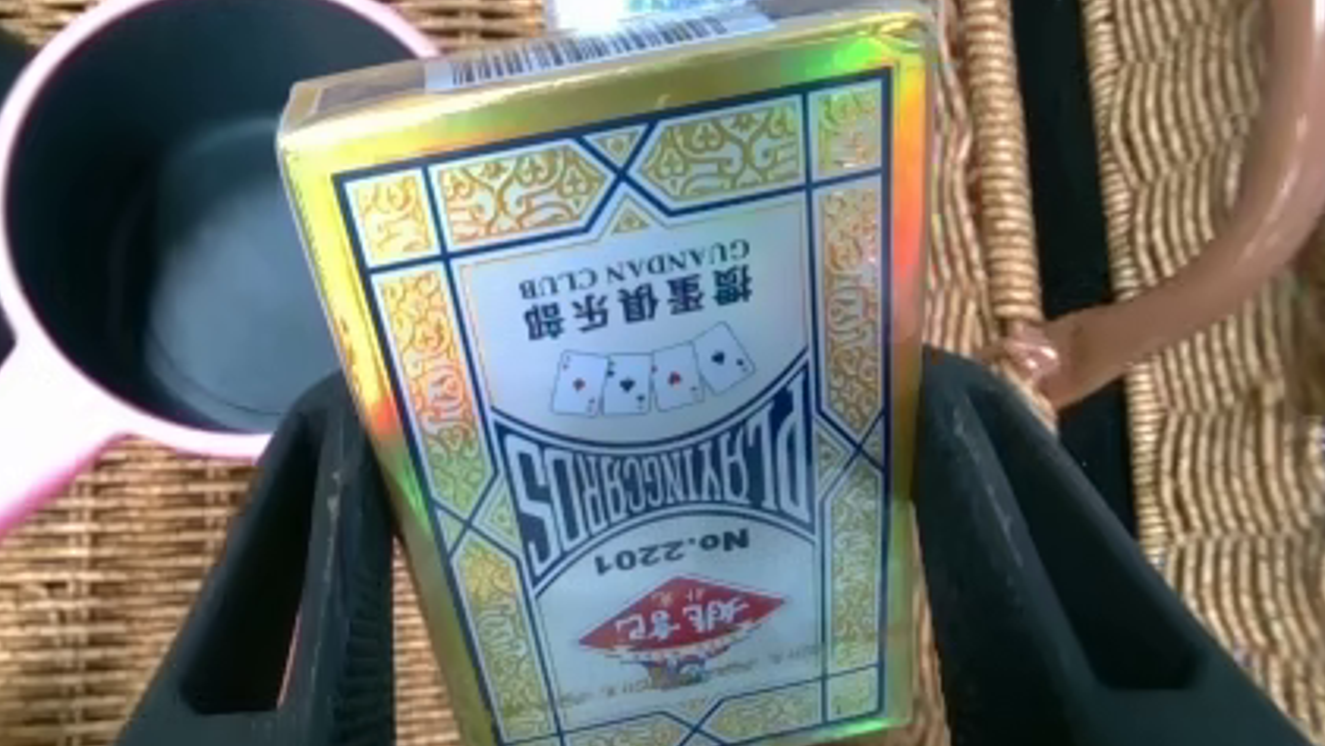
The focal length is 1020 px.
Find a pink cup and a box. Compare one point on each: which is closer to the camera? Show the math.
Pink cup: pixel (143, 240), depth ≈ 21.0 cm
Box: pixel (612, 209), depth ≈ 9.4 cm
Compare the depths: 9.4 < 21.0
Closer to the camera: box
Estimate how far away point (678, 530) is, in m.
0.113
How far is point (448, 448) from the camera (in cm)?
10.5
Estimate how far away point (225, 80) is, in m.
0.205
